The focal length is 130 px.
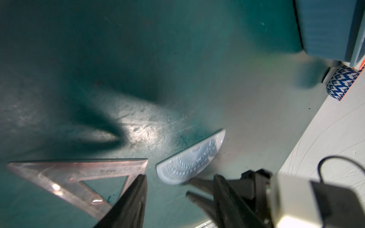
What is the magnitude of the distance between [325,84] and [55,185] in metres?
0.64

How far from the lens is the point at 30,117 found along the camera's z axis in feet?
0.22

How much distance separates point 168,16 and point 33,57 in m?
0.07

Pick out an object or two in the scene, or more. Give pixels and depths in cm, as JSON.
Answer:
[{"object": "triangular set square", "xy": [68, 175], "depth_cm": 9.0}]

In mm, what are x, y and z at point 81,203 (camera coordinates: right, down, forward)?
(-81, 71, 105)

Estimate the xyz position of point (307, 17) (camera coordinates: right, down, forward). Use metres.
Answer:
(0.160, -0.110, 0.161)

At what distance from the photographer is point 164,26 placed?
86 mm

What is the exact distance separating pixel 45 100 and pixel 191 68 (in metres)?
0.10

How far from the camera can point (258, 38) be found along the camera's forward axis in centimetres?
14.3

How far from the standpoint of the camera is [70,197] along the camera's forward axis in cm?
9.8

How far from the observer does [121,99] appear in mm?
90

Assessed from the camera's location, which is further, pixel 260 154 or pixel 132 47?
pixel 260 154

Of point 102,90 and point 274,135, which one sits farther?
point 274,135

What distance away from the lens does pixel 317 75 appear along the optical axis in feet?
1.11

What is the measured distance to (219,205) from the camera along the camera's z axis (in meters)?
0.08

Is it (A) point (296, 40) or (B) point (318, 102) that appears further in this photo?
(B) point (318, 102)

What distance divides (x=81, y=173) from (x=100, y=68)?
7.4 cm

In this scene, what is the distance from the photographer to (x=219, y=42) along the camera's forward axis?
0.12m
